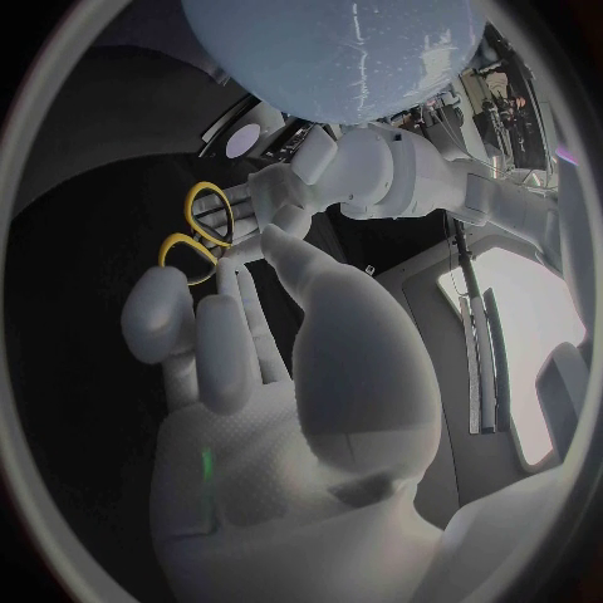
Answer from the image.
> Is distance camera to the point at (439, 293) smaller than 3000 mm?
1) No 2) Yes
2)
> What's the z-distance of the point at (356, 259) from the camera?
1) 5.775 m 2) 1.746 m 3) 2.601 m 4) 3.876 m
3)
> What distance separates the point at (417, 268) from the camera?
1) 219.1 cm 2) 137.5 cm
1)
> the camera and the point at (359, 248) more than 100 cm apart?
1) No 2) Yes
2)
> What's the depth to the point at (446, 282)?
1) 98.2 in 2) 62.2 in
2)
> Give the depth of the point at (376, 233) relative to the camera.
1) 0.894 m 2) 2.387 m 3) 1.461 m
2)
